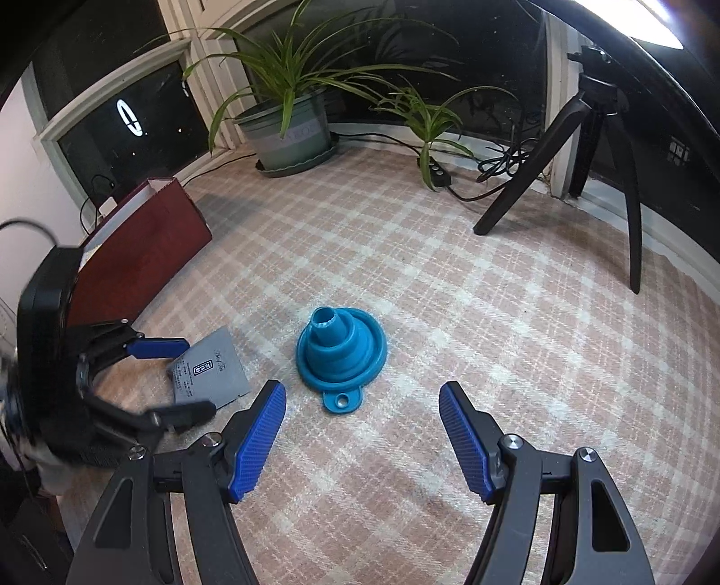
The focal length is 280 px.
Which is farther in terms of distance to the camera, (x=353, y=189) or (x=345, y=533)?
(x=353, y=189)

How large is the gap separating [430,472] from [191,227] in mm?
355

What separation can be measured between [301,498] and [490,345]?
0.155 m

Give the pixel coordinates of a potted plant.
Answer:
[288, 131]

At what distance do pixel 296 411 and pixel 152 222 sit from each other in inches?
10.67

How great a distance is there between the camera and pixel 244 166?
0.474 metres

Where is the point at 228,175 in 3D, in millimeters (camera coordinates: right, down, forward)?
(-271, -278, 469)

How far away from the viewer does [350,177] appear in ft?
1.115

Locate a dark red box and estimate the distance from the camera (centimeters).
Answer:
(134, 251), 23.6 centimeters

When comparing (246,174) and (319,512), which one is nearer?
(319,512)

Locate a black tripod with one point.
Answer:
[580,149]

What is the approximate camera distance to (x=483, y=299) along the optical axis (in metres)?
0.192

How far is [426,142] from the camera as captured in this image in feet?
0.890

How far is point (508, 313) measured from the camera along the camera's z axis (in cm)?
18.1

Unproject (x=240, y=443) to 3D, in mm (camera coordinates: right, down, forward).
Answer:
(-37, 40, 72)

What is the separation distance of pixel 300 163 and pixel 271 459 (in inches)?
15.25

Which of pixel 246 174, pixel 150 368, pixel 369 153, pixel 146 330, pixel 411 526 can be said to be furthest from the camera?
pixel 246 174

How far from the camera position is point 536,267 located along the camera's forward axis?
19.9 cm

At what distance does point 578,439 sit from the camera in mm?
118

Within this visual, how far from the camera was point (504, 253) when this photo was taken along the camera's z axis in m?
0.214
